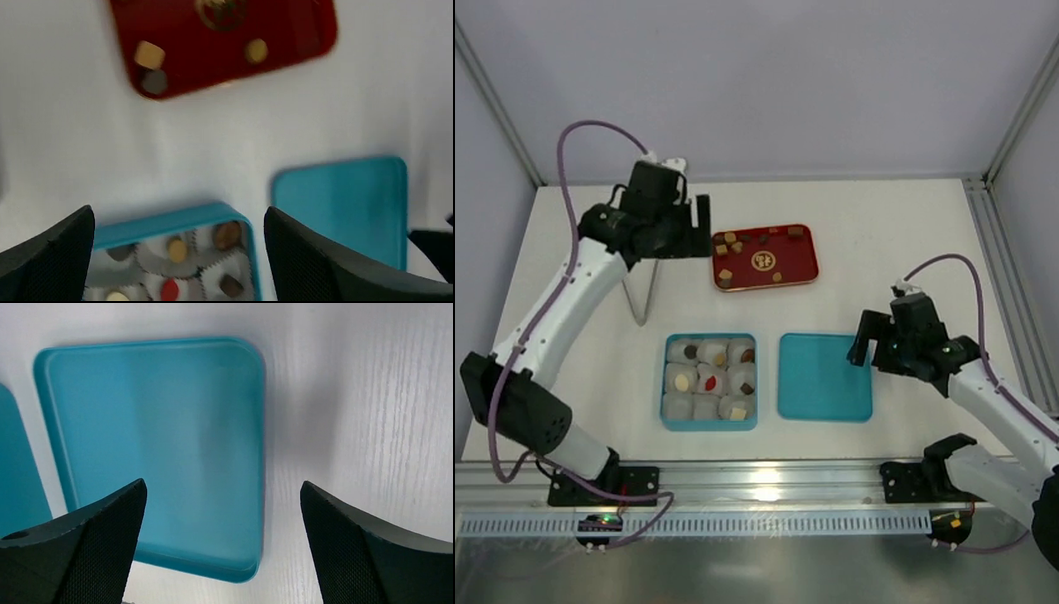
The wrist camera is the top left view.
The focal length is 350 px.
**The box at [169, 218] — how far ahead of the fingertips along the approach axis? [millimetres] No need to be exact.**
116

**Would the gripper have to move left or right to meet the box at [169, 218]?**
left

